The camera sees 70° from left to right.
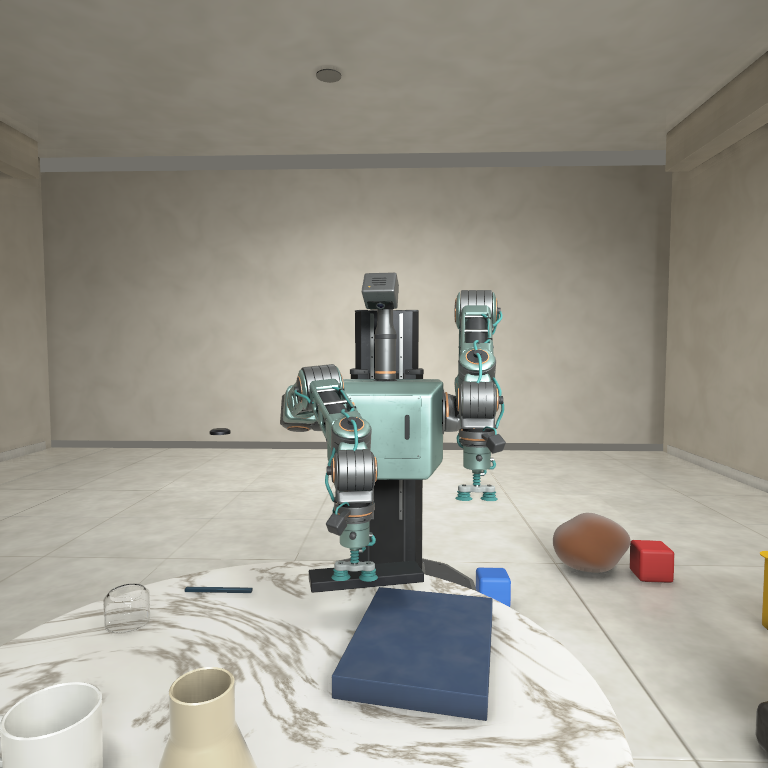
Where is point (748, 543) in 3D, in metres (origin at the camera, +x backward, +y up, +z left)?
(-2.754, -0.806, -1.842)

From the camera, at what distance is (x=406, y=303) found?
563.9cm

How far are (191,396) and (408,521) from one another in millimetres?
4601

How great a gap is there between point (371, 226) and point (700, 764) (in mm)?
5070

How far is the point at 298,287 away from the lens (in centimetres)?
566.7

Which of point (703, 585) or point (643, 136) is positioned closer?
point (703, 585)

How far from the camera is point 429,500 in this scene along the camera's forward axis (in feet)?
11.598

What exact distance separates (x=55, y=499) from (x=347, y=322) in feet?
10.129

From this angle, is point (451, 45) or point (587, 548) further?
point (451, 45)

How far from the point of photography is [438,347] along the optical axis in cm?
565.7

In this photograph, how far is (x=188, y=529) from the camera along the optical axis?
116.84 inches

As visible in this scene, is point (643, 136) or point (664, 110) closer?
point (664, 110)

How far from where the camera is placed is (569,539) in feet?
7.628

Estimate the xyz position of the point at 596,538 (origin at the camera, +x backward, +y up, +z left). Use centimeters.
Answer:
(-229.8, -65.2, -89.6)

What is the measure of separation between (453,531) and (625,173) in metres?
4.380

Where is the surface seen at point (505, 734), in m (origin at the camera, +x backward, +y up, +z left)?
(-0.711, -0.457, -0.158)

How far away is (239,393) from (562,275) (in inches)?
140.47

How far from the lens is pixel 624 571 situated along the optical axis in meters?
2.408

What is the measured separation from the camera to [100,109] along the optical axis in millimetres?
4193

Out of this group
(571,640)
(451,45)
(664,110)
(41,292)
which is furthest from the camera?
(41,292)

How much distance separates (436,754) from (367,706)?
4.99 inches

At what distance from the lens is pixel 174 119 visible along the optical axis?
14.357 ft

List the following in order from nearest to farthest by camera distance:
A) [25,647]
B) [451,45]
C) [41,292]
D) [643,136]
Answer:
1. [25,647]
2. [451,45]
3. [643,136]
4. [41,292]
